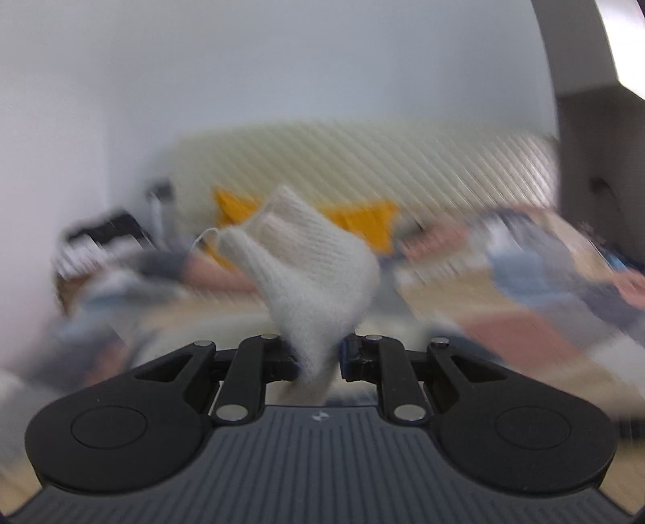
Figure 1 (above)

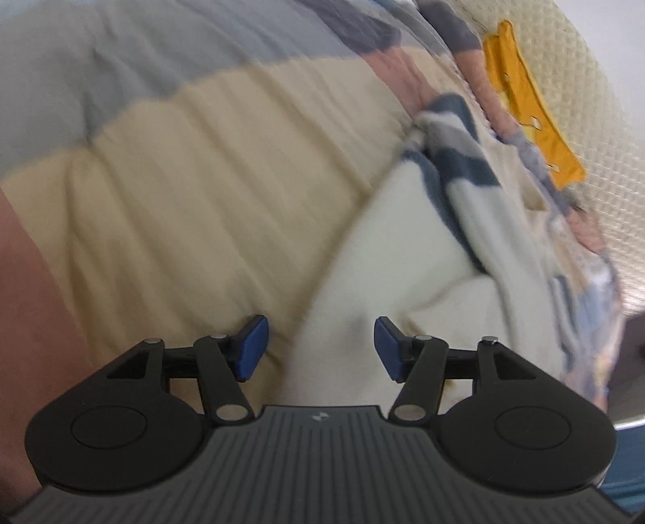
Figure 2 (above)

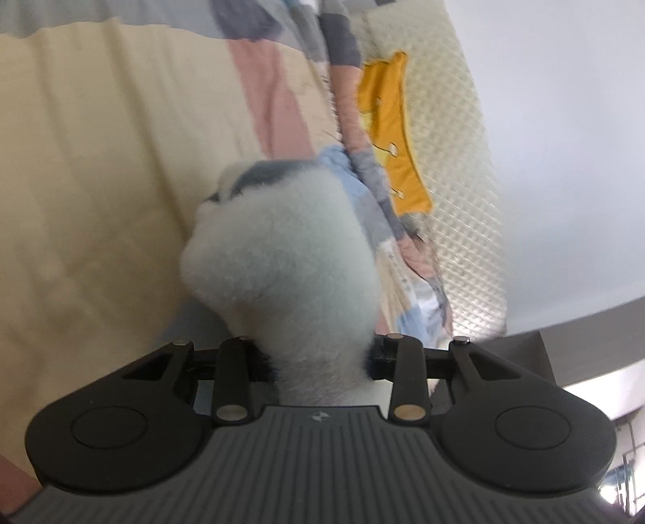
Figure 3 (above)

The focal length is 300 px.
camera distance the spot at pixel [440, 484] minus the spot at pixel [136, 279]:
-14.1 cm
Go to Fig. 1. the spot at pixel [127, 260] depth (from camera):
74.9 cm
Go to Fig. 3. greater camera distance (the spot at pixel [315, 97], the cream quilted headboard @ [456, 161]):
The cream quilted headboard @ [456, 161]
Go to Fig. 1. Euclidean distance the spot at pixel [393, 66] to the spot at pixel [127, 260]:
130.4 cm
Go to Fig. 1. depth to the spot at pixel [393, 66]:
115.7 cm
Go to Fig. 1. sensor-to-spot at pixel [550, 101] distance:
113.7 cm
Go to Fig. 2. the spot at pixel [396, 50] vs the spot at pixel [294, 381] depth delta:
26.6 cm
